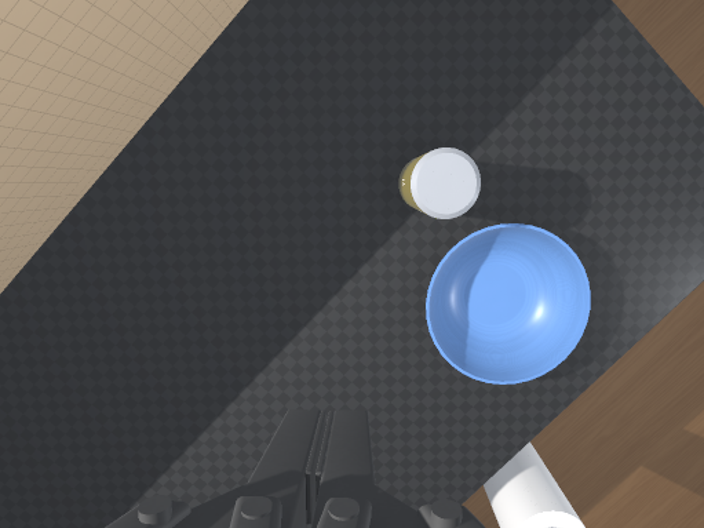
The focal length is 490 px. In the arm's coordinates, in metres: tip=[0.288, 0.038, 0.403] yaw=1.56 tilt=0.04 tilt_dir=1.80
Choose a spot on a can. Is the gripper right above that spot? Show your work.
Can: at (441, 182)
Spot straight below the gripper: (355, 237)
Gap right in the image ≈ 0.066 m
Gap up in the image ≈ 0.056 m
Image right, in the arm's axes = (cos(yaw), sin(yaw)) = (cos(1.56), sin(1.56)) = (0.011, 1.000)
Image up, in the arm's axes = (-sin(yaw), cos(yaw)) = (-1.000, 0.011)
Move = gap right · image right + gap up · image up = 0.066 · (0.011, 1.000) + 0.056 · (-1.000, 0.011) = (-0.055, 0.067) m
Goal = tip + move = (0.288, 0.038) + (-0.055, 0.067) = (0.233, 0.105) m
Length of the move = √((-0.055)² + 0.067²) = 0.087 m
Lined up (within 0.02 m)? 0.087 ≥ 0.02, so no
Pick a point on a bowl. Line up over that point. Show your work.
Bowl: at (507, 303)
Spot straight below the gripper: (355, 237)
Gap right in the image ≈ 0.161 m
Gap up in the image ≈ -0.069 m
Image right, in the arm's axes = (cos(yaw), sin(yaw)) = (cos(1.56), sin(1.56)) = (0.011, 1.000)
Image up, in the arm's axes = (-sin(yaw), cos(yaw)) = (-1.000, 0.011)
Move = gap right · image right + gap up · image up = 0.161 · (0.011, 1.000) + (-0.069) · (-1.000, 0.011) = (0.071, 0.160) m
Goal = tip + move = (0.288, 0.038) + (0.071, 0.160) = (0.359, 0.198) m
Length of the move = √(0.071² + 0.160²) = 0.175 m
Lined up already (within 0.02 m)? 0.175 ≥ 0.02, so no
